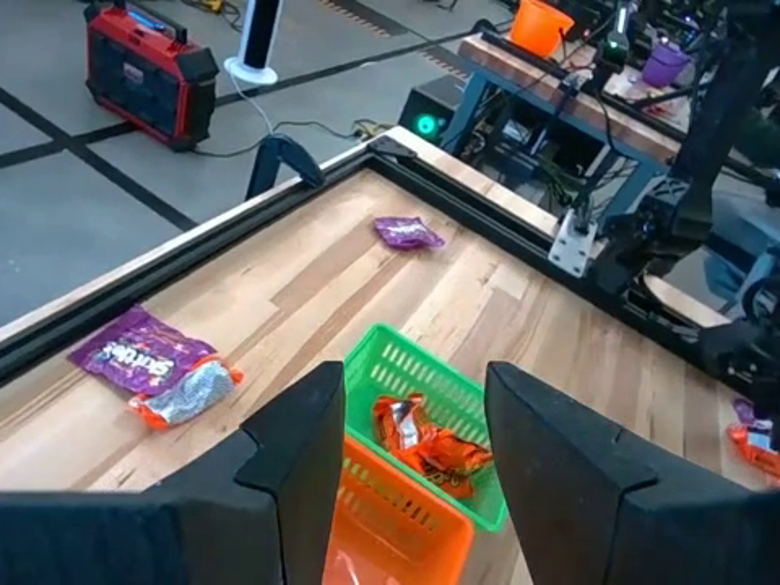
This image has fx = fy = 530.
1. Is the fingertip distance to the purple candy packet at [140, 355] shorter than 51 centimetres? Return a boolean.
true
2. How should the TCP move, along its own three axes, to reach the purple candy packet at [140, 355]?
left: 19.0 centimetres / down: 12.3 centimetres / forward: 26.5 centimetres
